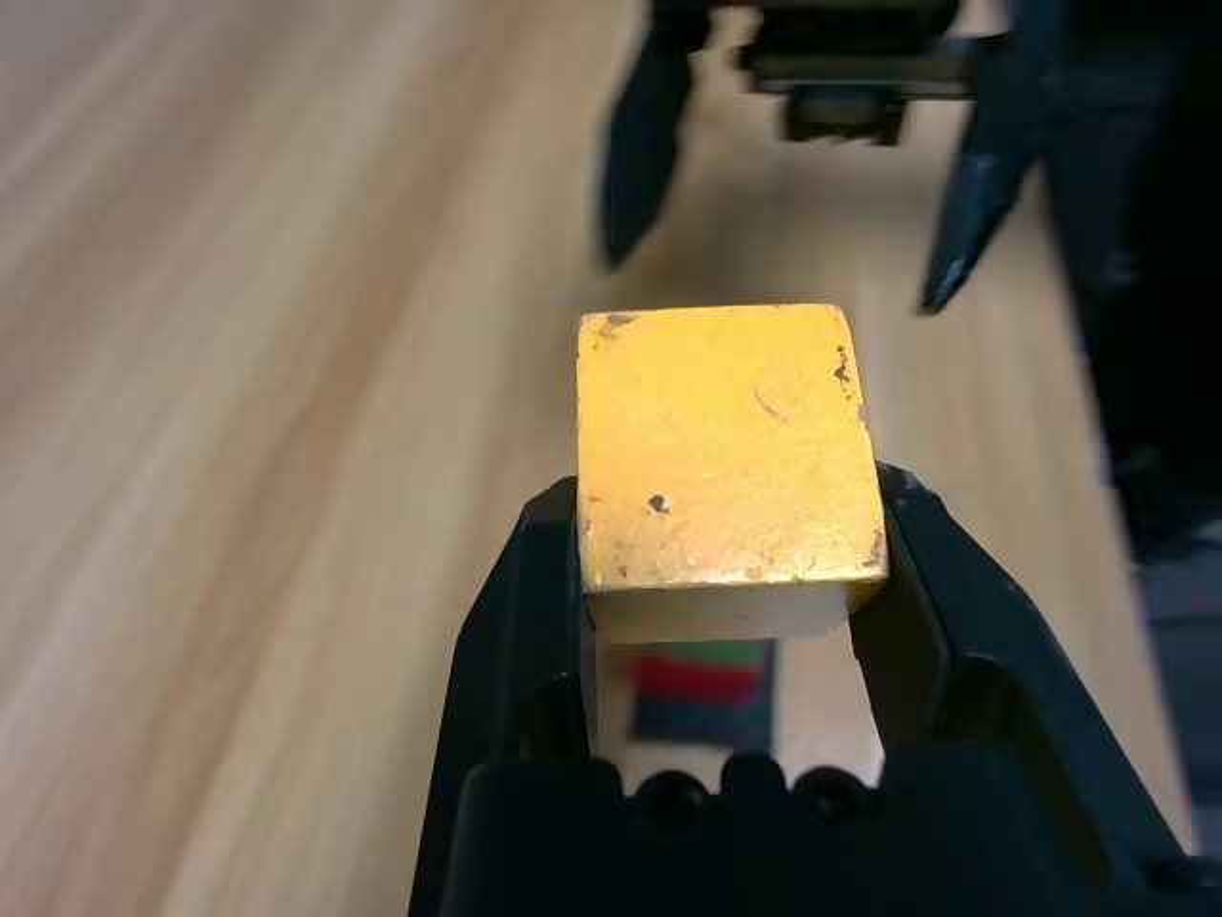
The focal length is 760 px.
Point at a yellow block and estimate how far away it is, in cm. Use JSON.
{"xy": [728, 457], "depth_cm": 10.6}
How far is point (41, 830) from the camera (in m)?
0.24
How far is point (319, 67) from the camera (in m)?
0.45
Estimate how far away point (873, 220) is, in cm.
37.6
